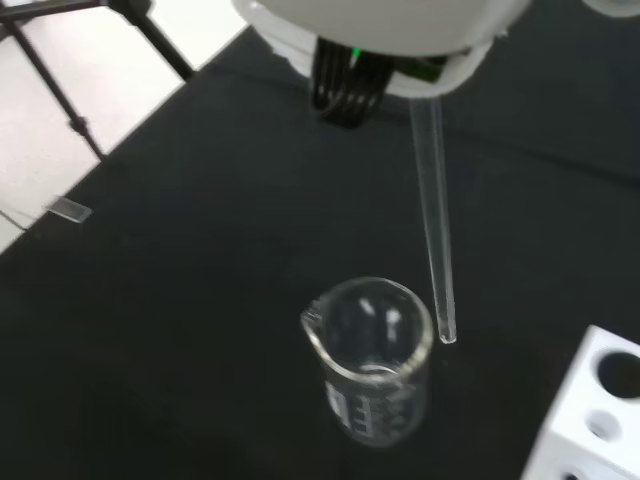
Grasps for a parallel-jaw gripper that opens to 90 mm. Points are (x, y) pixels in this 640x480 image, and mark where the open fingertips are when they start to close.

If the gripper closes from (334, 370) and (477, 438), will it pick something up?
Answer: No

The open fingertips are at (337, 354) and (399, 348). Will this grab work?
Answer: No

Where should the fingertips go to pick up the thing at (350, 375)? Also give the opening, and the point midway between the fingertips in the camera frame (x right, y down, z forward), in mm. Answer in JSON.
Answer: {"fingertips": [[295, 356], [443, 346]], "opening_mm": 90, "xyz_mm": [28, 67, 372]}

